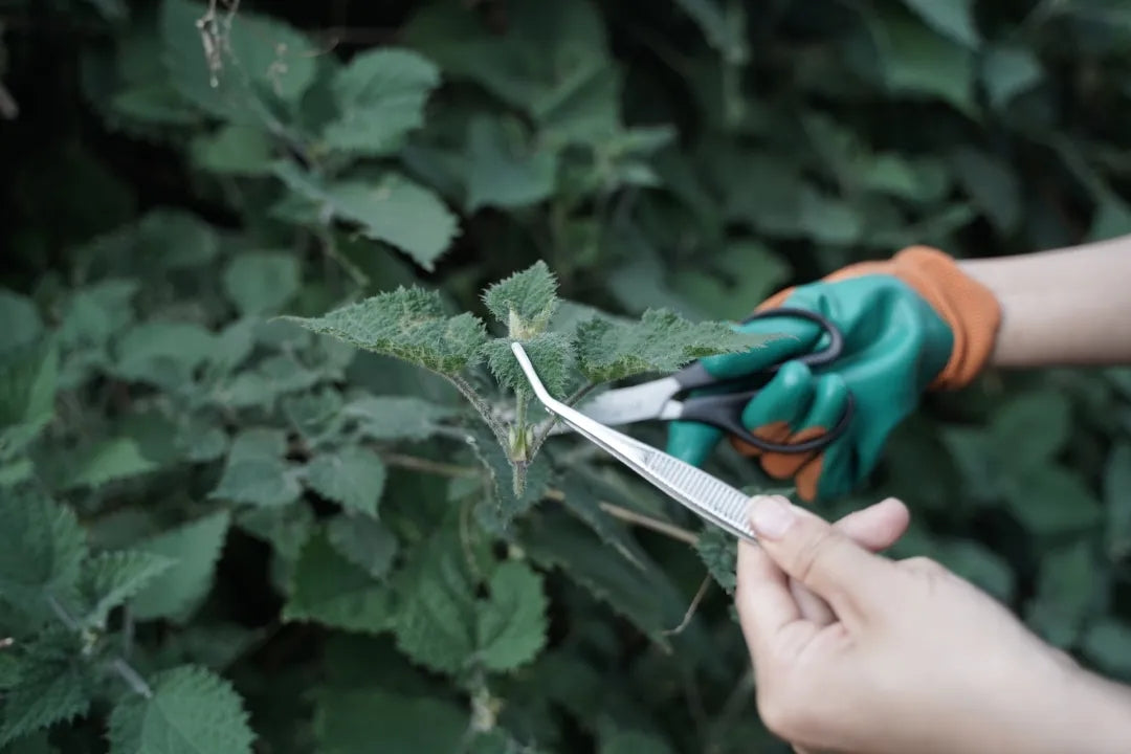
1. Teleop here, how wide is the metal tweezers located at (652, 463) so I can set the jaws?
1.3 centimeters.
2. Please report the distance between the lens and the green rubber glove located at (876, 367).
A. 74.8 centimeters
B. 41.1 centimeters
A
3. Please compute the straight-line distance between the metal tweezers located at (652, 463) and the green rubber glove located at (876, 367).
A. 38.3 centimeters
B. 56.3 centimeters
C. 17.7 centimeters
D. 26.0 centimeters
C
4. Who's farther from the camera here, the metal tweezers located at (652, 463) or the orange glove cuff located at (944, 298)?
A. the metal tweezers
B. the orange glove cuff
B
5. Which is the far one, the nettle plant located at (548, 350) or the garden scissors located at (717, 402)?
A. the garden scissors
B. the nettle plant
A
